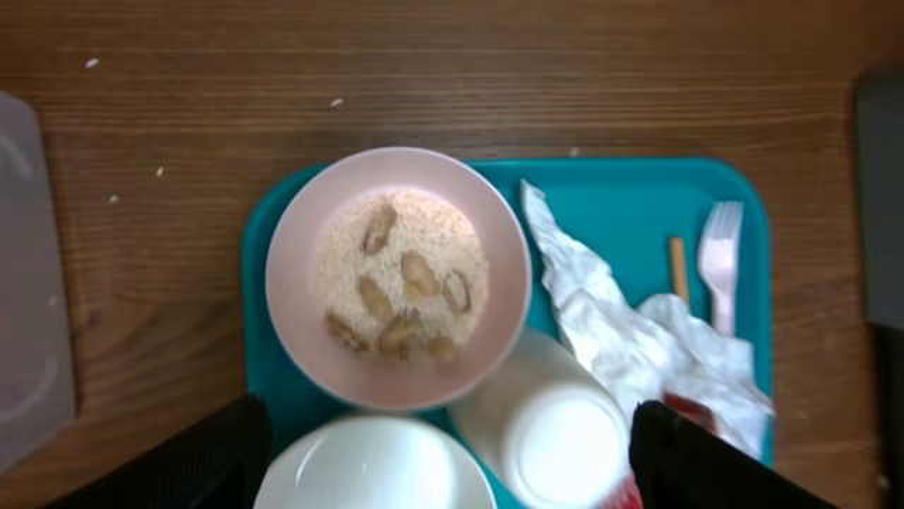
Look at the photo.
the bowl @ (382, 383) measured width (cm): 12.1
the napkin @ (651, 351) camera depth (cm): 25.3
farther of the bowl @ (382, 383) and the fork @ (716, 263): fork
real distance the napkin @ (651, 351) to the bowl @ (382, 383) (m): 0.148
